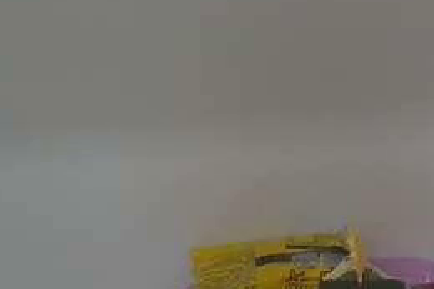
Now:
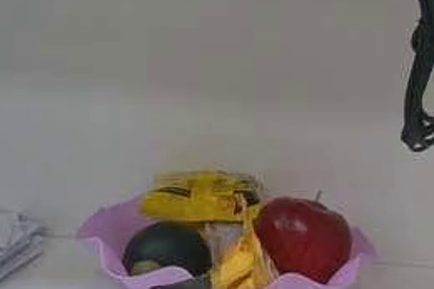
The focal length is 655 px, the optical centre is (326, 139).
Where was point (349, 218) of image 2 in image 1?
out of view
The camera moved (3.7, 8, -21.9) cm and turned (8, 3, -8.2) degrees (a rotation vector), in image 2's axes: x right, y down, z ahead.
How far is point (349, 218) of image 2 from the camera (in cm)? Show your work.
In image 1: out of view, so can't triangulate
Depth ~ 61.8 cm
